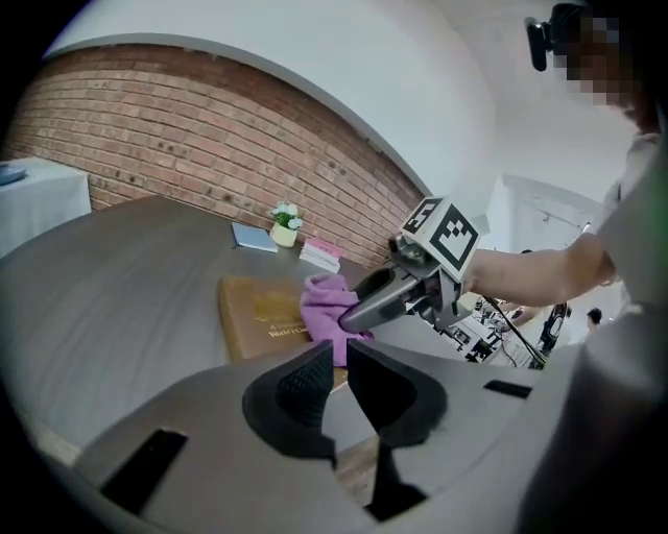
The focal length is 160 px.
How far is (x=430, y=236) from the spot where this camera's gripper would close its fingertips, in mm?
117

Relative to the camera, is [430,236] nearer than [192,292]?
Yes

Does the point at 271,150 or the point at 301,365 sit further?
the point at 271,150

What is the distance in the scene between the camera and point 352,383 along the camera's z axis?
0.309 feet

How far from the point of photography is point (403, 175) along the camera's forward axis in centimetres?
91.0

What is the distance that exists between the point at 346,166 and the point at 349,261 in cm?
54.4

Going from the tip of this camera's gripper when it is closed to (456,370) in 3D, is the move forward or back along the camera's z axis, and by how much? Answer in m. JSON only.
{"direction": "back", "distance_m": 0.059}

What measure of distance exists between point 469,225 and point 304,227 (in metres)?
0.75

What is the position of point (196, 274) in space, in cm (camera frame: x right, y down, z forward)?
(-26.7, 2.0, 24.4)

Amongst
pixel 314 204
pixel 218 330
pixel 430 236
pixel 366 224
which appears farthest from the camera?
pixel 366 224

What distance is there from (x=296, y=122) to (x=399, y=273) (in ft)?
2.61

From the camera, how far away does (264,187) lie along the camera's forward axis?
639mm

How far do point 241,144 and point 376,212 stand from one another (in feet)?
2.65

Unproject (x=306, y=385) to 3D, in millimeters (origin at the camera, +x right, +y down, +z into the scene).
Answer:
(-16, 63, 70)

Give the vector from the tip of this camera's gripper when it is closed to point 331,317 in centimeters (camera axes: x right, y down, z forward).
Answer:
(-1.4, 0.8, 6.7)

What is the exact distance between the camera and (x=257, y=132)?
0.52 metres

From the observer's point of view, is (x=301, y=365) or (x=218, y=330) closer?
(x=301, y=365)

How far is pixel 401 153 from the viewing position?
69.4 centimetres

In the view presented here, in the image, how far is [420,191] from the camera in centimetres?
102.3

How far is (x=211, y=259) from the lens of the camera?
31.3 centimetres

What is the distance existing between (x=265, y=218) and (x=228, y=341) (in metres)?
0.66

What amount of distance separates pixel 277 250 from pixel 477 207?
152.6cm

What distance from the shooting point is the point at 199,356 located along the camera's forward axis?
134 millimetres

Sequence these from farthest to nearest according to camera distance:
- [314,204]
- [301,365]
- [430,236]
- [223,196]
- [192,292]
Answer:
1. [314,204]
2. [223,196]
3. [192,292]
4. [430,236]
5. [301,365]

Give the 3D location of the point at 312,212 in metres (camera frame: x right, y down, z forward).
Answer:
(-0.124, -0.271, 0.790)

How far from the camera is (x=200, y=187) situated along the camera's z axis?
0.51m

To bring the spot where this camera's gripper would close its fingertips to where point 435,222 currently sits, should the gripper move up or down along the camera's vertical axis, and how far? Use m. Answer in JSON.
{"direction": "up", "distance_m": 0.094}
